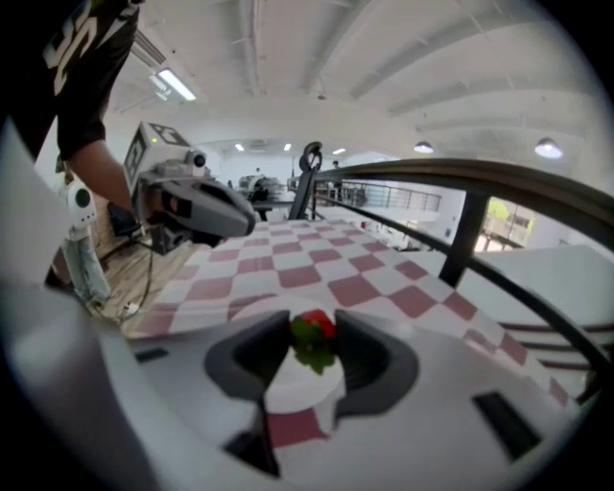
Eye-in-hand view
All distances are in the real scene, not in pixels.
Measured point to point, point (237, 292) and point (389, 144) are two hundred fifty-two inches apart.
Measured point to point, point (313, 298) and point (381, 137) are two hundred forty-one inches apart.
Measured point to point, point (360, 243) and point (316, 136) are one hundred ninety-five inches apart.
Comparing point (241, 261) and point (389, 144), the more distant object is point (389, 144).
Between point (237, 292) and point (381, 137), the one that comes first in depth is point (237, 292).
Between point (316, 136) and point (313, 298), the one lying at greater depth is point (316, 136).
The camera sees point (360, 243) at a depth of nineteen inches.
